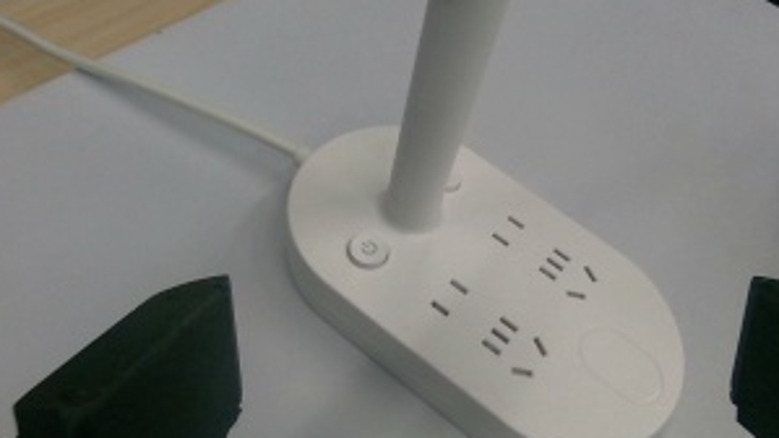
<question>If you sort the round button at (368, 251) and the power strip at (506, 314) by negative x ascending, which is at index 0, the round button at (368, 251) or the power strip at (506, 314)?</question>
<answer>the power strip</answer>
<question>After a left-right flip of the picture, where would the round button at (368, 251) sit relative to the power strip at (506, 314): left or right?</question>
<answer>right</answer>
